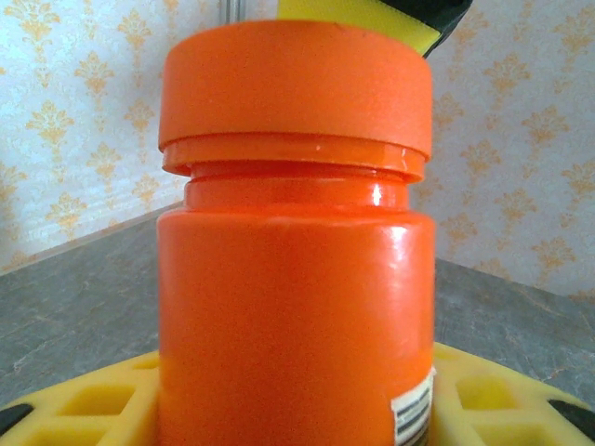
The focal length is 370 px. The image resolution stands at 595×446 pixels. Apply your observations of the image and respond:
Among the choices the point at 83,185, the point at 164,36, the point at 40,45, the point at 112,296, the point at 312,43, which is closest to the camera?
the point at 312,43

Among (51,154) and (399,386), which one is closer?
(399,386)

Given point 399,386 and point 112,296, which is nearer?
point 399,386

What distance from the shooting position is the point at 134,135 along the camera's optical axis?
592 millimetres

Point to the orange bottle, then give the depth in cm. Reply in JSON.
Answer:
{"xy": [293, 308], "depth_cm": 4.9}

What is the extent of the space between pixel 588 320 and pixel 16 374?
0.636 meters

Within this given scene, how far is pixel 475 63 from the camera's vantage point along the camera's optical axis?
1.771ft

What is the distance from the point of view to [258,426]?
0.167 ft

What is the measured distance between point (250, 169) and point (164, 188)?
0.672 m

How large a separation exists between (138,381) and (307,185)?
5.0 centimetres

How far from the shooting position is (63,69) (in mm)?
471

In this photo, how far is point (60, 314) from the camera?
378 millimetres

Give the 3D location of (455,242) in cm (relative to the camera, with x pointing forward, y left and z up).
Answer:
(63.1, -28.1, -3.3)

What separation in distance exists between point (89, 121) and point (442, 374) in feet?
1.902

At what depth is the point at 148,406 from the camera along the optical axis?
0.061 metres

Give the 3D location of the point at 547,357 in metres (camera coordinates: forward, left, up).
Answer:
(0.395, -0.277, -0.146)

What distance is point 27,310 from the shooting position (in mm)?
379

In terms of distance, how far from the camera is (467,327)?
430mm
